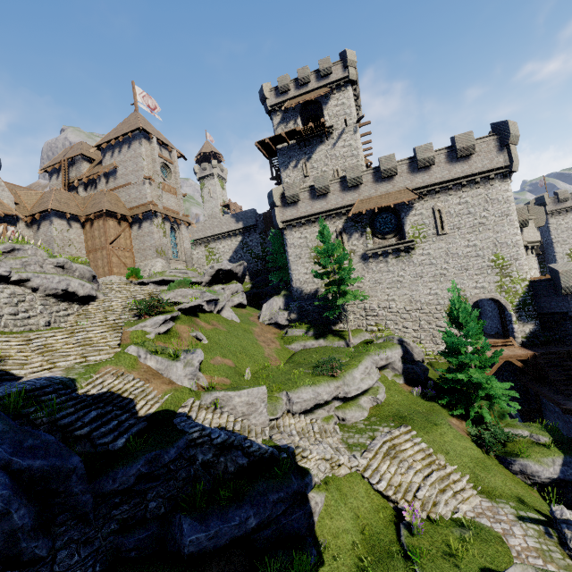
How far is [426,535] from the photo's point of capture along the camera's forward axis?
33.0 feet

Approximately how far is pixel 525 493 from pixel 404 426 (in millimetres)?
5201

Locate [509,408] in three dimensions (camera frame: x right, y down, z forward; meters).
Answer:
(12.08, 6.63, 15.43)

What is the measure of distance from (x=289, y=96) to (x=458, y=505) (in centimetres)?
3956

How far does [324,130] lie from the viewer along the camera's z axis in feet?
107

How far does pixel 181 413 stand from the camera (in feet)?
37.6

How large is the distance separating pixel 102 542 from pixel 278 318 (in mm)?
20850

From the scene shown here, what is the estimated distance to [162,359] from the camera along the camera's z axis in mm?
13992

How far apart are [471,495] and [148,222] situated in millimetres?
32901

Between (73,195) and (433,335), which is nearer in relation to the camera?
(433,335)

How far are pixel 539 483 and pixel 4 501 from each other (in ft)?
63.8

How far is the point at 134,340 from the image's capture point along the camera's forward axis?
605 inches

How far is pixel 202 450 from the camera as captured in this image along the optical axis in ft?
30.7

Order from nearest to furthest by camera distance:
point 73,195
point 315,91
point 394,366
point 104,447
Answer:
point 104,447 → point 394,366 → point 73,195 → point 315,91

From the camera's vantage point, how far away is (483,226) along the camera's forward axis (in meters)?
23.6

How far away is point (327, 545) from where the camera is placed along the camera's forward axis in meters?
9.91

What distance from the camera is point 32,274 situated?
651 inches

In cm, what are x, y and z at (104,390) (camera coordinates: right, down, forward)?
(-721, 413, 1134)

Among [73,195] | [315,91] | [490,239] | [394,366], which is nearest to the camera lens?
[394,366]

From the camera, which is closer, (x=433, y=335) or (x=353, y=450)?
(x=353, y=450)

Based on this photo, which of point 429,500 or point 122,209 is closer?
point 429,500

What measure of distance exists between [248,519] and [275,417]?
5.43m

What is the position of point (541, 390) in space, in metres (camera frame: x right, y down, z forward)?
(16.67, 6.80, 18.69)
